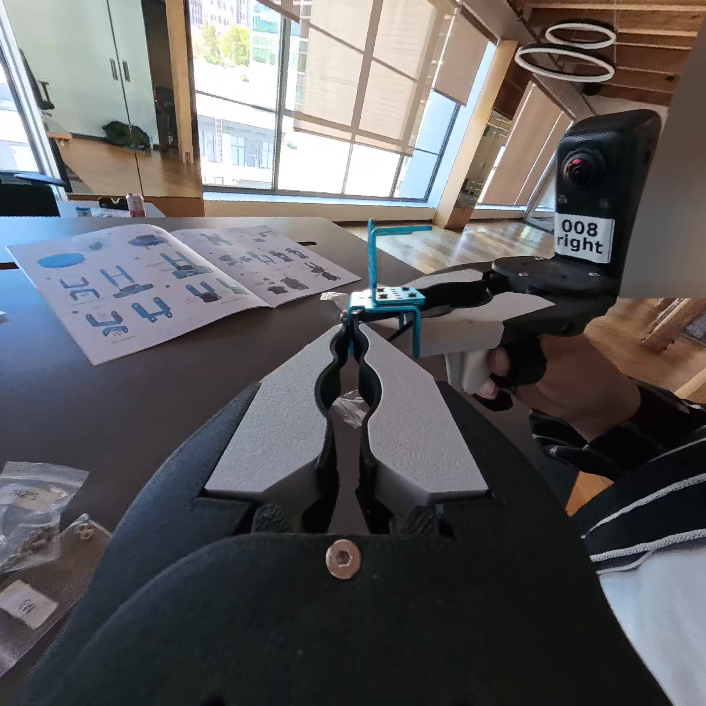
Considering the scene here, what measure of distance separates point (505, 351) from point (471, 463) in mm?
129

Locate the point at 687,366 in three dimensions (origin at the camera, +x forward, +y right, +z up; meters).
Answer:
(3.368, 3.803, -0.153)

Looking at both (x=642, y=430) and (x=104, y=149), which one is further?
(x=104, y=149)

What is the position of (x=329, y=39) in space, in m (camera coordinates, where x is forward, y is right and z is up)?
(3.273, -0.258, 3.464)

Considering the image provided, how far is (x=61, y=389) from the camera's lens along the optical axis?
246 millimetres

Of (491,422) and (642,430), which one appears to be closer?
(642,430)

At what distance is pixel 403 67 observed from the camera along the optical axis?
13.255ft

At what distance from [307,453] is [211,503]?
2.2 centimetres

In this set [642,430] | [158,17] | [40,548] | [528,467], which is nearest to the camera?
[528,467]

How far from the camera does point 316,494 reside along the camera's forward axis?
2.90 inches

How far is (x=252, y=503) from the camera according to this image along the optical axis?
0.063 metres

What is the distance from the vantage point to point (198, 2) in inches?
96.34

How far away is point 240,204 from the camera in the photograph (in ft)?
10.700

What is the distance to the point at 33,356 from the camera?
0.867 ft

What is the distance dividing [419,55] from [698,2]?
9.961 ft

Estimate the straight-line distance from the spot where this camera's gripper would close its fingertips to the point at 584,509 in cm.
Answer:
22.2

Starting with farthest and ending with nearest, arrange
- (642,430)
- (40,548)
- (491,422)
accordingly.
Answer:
(491,422) → (642,430) → (40,548)

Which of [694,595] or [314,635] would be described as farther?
[694,595]

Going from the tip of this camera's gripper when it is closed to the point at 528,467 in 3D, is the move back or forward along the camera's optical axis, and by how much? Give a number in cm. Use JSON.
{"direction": "back", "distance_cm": 8.4}

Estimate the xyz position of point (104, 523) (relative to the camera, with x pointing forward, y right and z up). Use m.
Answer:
(0.183, -0.154, -0.105)

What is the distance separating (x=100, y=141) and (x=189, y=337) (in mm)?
2806

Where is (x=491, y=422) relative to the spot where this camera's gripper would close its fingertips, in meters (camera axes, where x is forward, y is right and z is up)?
(0.179, 0.156, -0.092)

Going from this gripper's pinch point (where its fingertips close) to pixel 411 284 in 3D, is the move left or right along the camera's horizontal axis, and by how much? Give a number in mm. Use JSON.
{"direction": "right", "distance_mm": 40}

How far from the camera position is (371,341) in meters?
0.116

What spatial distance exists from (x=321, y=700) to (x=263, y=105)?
430.1 centimetres

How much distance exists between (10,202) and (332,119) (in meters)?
3.841

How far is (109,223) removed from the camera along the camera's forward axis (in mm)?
507
